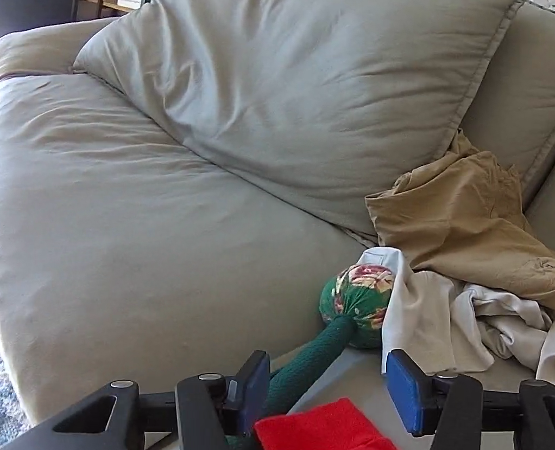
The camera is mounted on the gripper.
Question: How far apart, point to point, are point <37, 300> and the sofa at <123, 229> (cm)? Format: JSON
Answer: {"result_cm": 12.4}

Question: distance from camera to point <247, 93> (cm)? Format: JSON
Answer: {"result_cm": 59.5}

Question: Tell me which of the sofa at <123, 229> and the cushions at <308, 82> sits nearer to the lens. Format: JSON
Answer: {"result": "sofa"}

